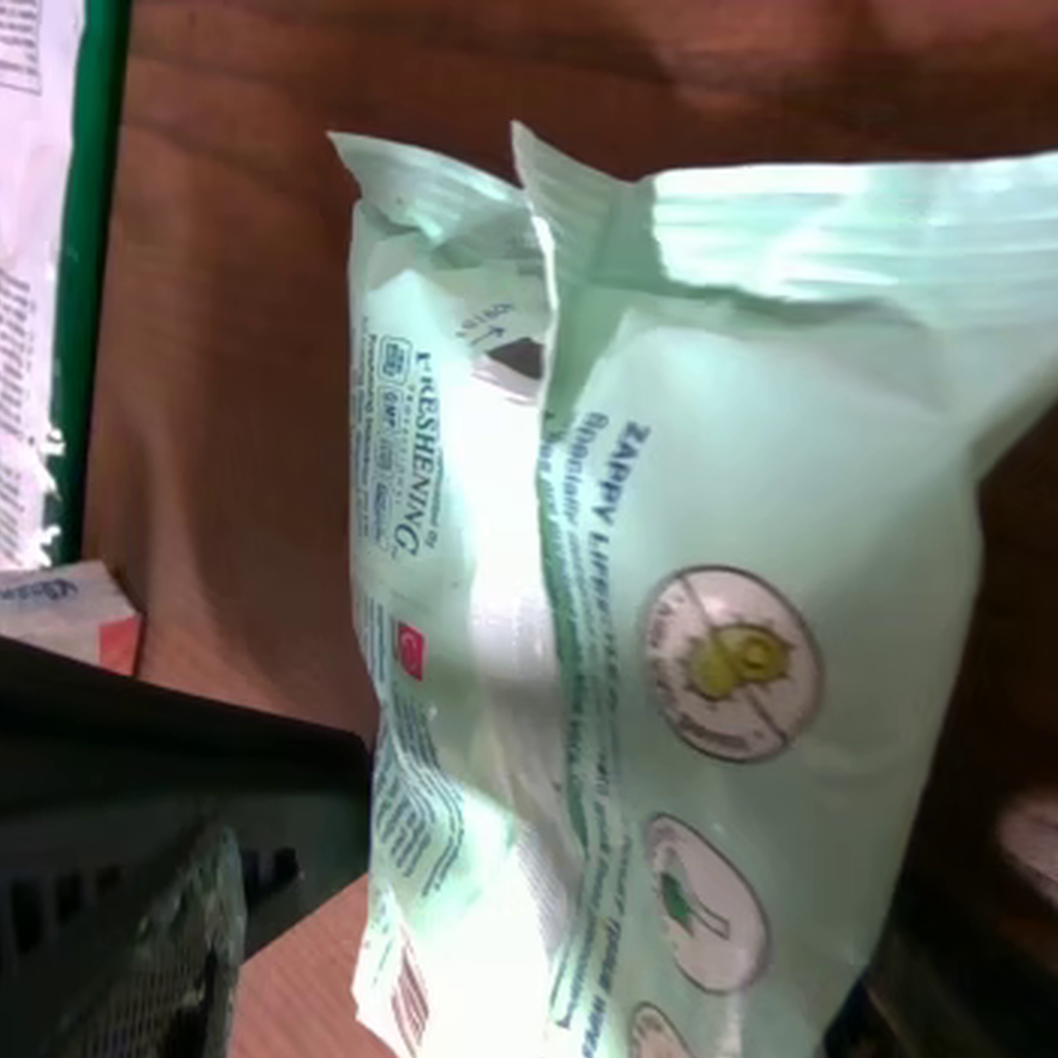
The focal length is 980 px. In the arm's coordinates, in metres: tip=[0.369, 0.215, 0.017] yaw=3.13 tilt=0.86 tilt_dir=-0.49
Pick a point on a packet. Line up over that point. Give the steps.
Packet: pixel (13, 61)
Going straight down, the gripper lands at: (528, 886)
Gap right in the picture ≈ -0.179 m
Gap up in the picture ≈ 0.135 m
Picture right, in the arm's axes = (cos(yaw), sin(yaw)) = (cos(3.13), sin(3.13)) = (-1.000, 0.012)
Picture up, in the arm's axes = (-sin(yaw), cos(yaw)) = (-0.012, -1.000)
Move = gap right × picture right + gap up × picture up = -0.179 × (-1.000, 0.012) + 0.135 × (-0.012, -1.000) = (0.177, -0.137) m
Target = tip + move = (0.369, 0.215) + (0.177, -0.137) = (0.546, 0.078) m
Distance to move = √(0.177² + (-0.137)²) = 0.224 m
Lined up before moving (within 0.02 m)? 0.224 ≥ 0.02, so no
